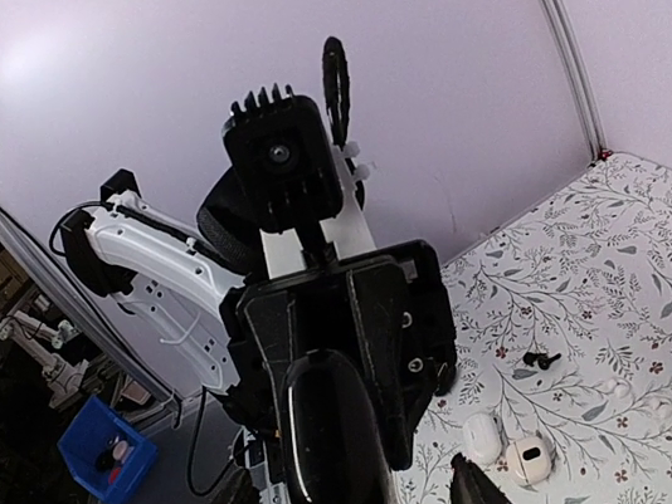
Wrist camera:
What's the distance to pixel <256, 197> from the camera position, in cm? 16.1cm
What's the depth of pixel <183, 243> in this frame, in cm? 35.4cm
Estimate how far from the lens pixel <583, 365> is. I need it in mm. 442mm
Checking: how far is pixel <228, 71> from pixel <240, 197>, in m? 0.441m
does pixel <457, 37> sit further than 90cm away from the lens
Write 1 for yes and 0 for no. 0
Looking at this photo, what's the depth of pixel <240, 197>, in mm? 253mm
